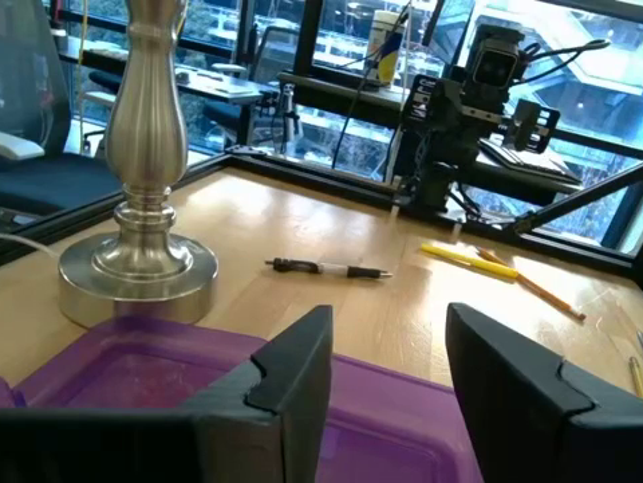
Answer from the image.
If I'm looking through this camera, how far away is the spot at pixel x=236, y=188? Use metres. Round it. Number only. 0.70
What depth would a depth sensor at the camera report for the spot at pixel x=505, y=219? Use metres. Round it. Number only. 0.75
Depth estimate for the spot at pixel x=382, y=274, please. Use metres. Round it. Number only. 0.51
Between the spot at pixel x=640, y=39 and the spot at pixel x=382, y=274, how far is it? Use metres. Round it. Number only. 3.65
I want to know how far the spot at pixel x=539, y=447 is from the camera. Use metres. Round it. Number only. 0.06
